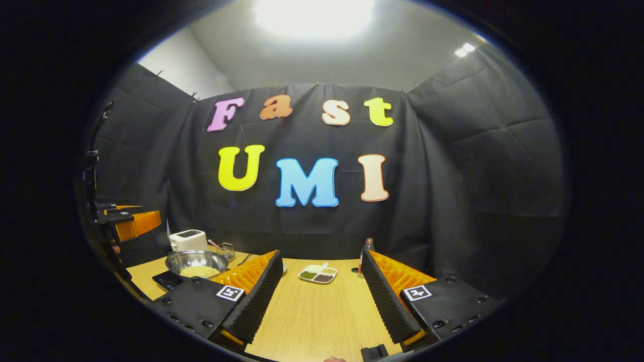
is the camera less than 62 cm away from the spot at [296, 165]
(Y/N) N
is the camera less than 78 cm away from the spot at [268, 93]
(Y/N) N
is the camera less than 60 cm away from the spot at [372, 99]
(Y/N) N
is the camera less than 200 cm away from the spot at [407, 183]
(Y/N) Y
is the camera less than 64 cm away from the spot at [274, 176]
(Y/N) N
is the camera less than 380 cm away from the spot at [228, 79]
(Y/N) Y
